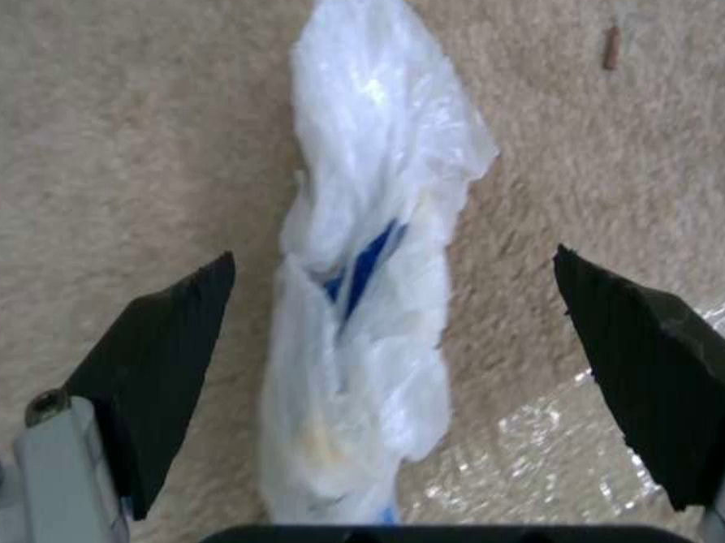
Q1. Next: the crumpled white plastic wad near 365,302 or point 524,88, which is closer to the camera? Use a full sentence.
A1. Between the crumpled white plastic wad near 365,302 and point 524,88, the lens is nearest to the crumpled white plastic wad near 365,302.

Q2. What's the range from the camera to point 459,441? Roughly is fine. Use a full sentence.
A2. The distance from the camera to point 459,441 is 6 inches.

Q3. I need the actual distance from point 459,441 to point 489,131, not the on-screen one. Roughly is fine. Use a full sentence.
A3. As the crow flies, point 459,441 to point 489,131 is 4 inches.

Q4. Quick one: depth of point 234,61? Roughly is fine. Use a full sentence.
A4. The distance between the lens and point 234,61 is 6 inches.

